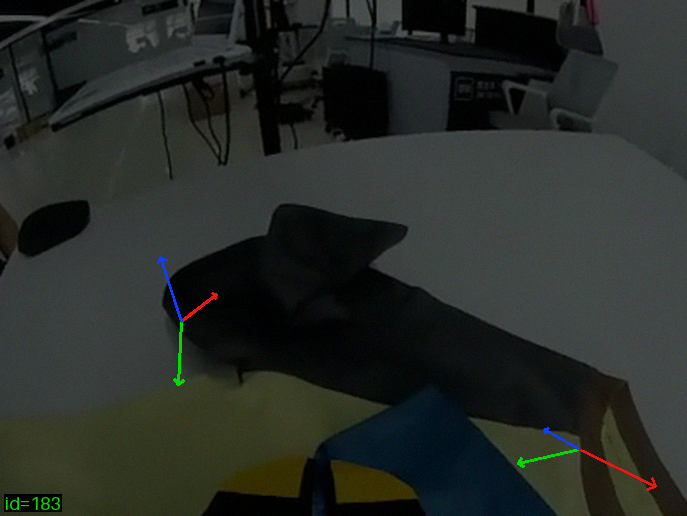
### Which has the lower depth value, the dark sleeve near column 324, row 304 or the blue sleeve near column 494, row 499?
the blue sleeve

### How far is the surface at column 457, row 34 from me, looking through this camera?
2.323 metres

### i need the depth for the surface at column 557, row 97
1.570 metres

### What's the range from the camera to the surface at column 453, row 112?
1.841 metres

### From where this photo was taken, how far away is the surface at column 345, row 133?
2.483 metres

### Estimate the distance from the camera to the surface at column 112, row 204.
0.346 metres

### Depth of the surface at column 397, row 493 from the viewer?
0.080 metres

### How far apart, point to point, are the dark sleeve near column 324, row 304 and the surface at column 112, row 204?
0.305 metres

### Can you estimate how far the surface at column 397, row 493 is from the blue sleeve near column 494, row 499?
0.079 metres

